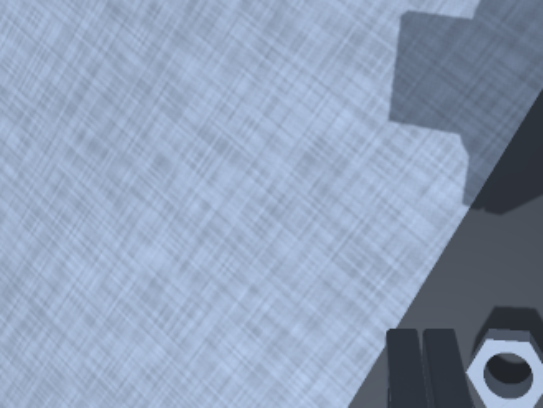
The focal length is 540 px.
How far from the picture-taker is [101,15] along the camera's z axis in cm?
20.0

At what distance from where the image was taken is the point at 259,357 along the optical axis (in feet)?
0.597

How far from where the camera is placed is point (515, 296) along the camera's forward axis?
143mm

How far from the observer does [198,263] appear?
0.190 meters

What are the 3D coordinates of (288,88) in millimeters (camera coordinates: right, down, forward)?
(6, -36, 170)

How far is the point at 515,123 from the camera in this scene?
0.140 m

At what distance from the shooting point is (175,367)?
0.197m

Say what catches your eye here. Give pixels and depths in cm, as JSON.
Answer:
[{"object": "nut", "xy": [507, 392], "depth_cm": 14.0}]

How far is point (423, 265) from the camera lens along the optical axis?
0.508 feet

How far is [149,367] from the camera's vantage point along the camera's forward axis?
203 mm

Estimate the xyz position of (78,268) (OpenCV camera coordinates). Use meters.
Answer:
(-0.070, 0.024, 0.213)
